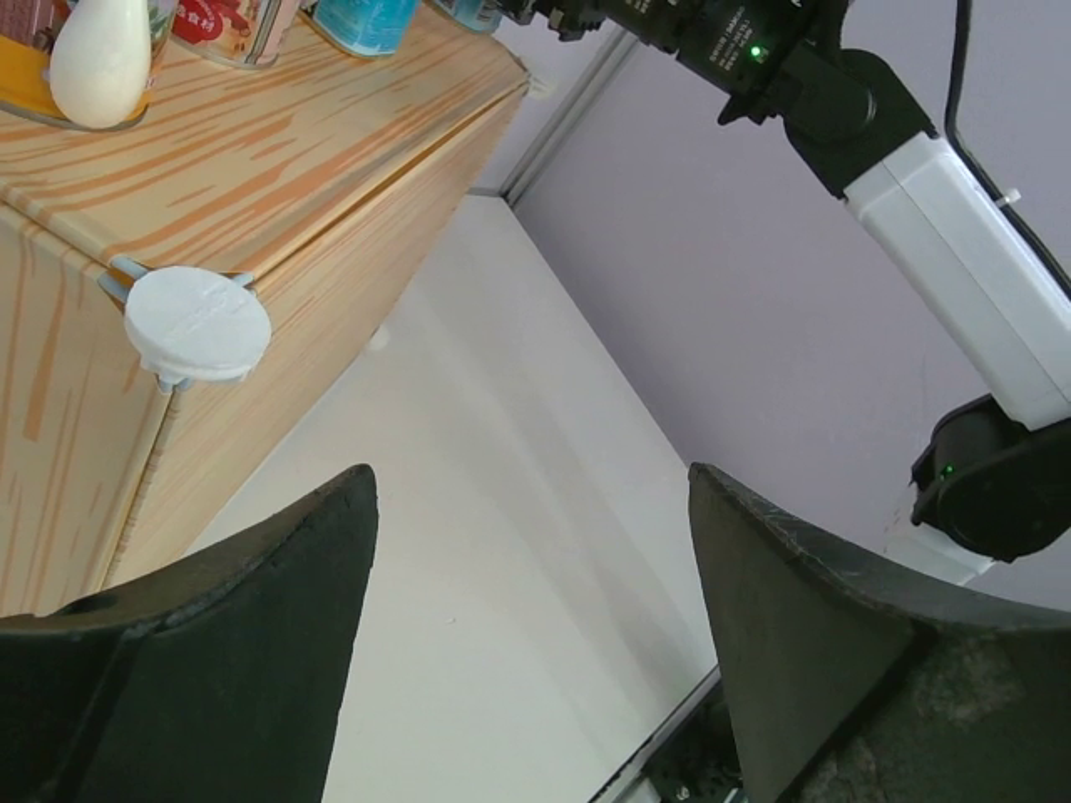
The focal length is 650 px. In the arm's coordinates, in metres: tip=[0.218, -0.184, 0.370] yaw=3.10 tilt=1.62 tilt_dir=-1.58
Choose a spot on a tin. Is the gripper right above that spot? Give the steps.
Tin: pixel (374, 32)
Where the gripper would land: (174, 797)
Gap right in the image ≈ -0.073 m, ignoring height (the point only appears right of the landing spot because of the viewpoint)
Gap up in the image ≈ 0.288 m
Image right, in the arm's axes = (cos(yaw), sin(yaw)) = (cos(3.10), sin(3.10)) = (-0.999, 0.042)
Image up, in the arm's axes = (-sin(yaw), cos(yaw)) = (-0.042, -0.999)
Move = gap right × image right + gap up × image up = -0.073 × (-0.999, 0.042) + 0.288 × (-0.042, -0.999) = (0.061, -0.291) m
Goal = tip + move = (0.218, -0.184) + (0.061, -0.291) = (0.279, -0.475) m
Length of the move = √(0.061² + (-0.291)²) = 0.297 m
Lined up (within 0.02 m)? 0.297 ≥ 0.02, so no
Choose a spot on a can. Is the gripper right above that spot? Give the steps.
Can: pixel (231, 32)
Where the gripper would land: (174, 797)
Gap right in the image ≈ -0.121 m, ignoring height (the point only appears right of the landing spot because of the viewpoint)
Gap up in the image ≈ 0.206 m
Image right, in the arm's axes = (cos(yaw), sin(yaw)) = (cos(3.10), sin(3.10)) = (-0.999, 0.042)
Image up, in the arm's axes = (-sin(yaw), cos(yaw)) = (-0.042, -0.999)
Move = gap right × image right + gap up × image up = -0.121 × (-0.999, 0.042) + 0.206 × (-0.042, -0.999) = (0.112, -0.211) m
Goal = tip + move = (0.218, -0.184) + (0.112, -0.211) = (0.330, -0.395) m
Length of the move = √(0.112² + (-0.211)²) = 0.239 m
Lined up (within 0.02 m)? 0.239 ≥ 0.02, so no
